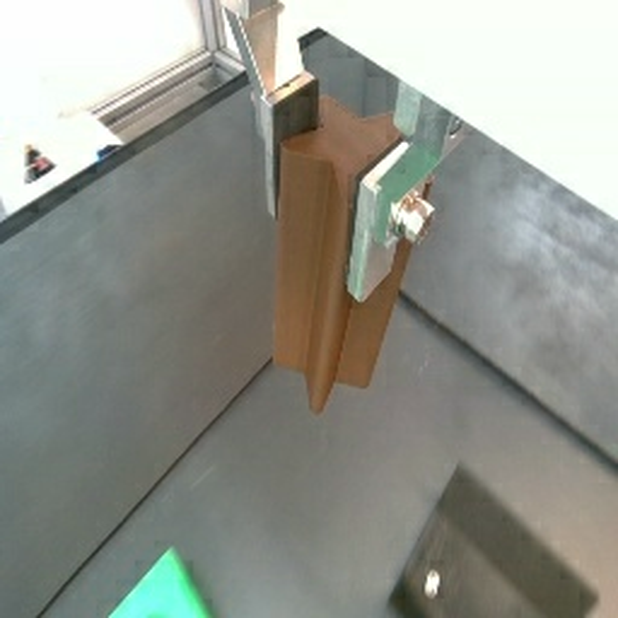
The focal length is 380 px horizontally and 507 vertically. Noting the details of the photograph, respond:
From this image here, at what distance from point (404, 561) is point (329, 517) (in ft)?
0.236

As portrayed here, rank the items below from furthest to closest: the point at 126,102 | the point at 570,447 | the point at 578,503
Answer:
the point at 126,102 > the point at 570,447 > the point at 578,503

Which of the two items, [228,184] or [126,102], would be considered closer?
[228,184]

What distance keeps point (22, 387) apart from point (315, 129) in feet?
1.006

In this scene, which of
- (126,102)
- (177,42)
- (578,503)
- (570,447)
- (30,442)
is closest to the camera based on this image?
(30,442)

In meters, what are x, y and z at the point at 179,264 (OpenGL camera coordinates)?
(-0.122, 0.036, -0.380)

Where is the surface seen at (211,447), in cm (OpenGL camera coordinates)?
(-9.3, -10.6, -39.0)

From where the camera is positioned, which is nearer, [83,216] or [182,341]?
[83,216]

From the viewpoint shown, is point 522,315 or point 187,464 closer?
point 187,464

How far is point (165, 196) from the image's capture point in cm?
37.3

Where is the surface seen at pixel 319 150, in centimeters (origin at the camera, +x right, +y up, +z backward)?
(0.6, 4.3, -13.5)

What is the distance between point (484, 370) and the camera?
42.9cm

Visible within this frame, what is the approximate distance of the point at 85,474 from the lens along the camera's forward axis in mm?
334

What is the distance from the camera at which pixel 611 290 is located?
372mm

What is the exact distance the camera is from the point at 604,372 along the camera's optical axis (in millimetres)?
372

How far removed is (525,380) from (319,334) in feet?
1.116

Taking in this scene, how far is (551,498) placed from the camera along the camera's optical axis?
36.0cm

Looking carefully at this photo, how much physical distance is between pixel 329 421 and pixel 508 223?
0.846ft

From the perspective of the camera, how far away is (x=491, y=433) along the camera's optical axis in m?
0.393

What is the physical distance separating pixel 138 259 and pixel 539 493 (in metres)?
0.421

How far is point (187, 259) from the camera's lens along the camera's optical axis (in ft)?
1.260

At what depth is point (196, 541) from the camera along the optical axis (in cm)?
34.7

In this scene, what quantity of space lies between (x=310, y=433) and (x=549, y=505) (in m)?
0.235
